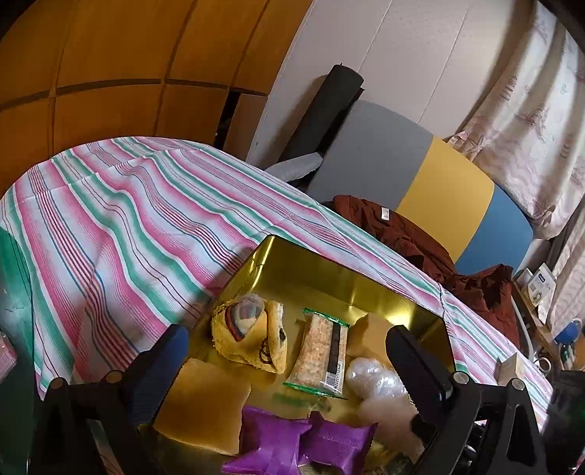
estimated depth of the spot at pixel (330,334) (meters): 0.232
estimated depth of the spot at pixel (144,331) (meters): 0.173
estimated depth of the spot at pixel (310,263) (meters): 0.292
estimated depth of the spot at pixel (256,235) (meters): 0.355
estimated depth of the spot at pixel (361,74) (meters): 0.992
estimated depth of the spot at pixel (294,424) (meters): 0.133
